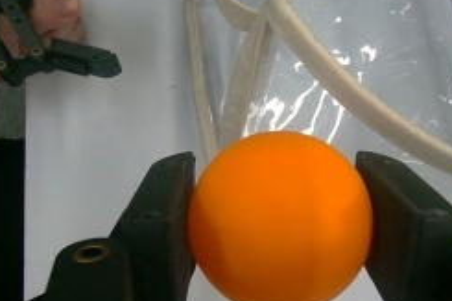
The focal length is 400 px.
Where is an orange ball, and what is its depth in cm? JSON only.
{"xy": [281, 207], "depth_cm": 8.7}
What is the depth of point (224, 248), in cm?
8.9
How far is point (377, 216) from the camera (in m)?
0.09
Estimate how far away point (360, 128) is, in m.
0.33
